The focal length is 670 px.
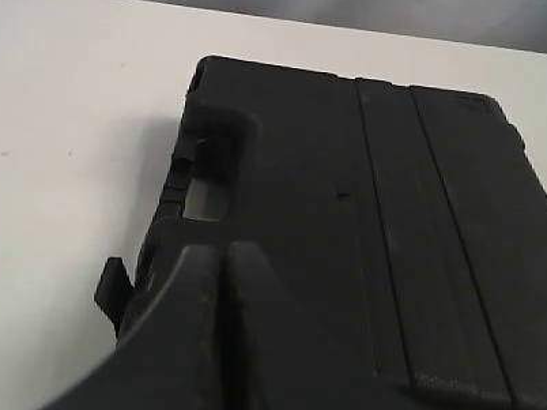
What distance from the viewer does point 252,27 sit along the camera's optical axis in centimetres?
65.3

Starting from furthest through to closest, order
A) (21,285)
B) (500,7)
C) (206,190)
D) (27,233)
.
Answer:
(500,7)
(206,190)
(27,233)
(21,285)

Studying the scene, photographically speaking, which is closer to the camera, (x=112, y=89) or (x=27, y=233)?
(x=27, y=233)

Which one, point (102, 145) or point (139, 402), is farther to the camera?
point (102, 145)

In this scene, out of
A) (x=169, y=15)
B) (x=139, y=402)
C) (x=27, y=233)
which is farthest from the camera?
(x=169, y=15)

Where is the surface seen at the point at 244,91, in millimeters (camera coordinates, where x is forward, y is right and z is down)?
(394, -17, -67)

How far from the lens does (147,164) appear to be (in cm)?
44.7

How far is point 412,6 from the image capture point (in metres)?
0.852

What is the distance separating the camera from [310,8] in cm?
83.9

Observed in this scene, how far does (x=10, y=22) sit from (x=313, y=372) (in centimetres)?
59.0

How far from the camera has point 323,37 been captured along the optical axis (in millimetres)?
659

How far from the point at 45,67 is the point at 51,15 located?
0.351ft

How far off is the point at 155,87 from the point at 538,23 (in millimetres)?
562

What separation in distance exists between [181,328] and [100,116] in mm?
422

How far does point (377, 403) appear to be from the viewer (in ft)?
0.234

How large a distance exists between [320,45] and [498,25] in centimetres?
33.8

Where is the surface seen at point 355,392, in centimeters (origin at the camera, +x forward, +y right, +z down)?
(7.4, 0.8, 1.9)

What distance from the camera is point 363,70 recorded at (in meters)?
0.613

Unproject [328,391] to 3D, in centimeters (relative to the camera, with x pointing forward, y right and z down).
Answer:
(7.4, 0.6, 1.9)

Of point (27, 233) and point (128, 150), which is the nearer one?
point (27, 233)

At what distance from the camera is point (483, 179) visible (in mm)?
350

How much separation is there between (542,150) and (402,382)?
1.191 feet

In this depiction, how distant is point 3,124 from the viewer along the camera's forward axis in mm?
456
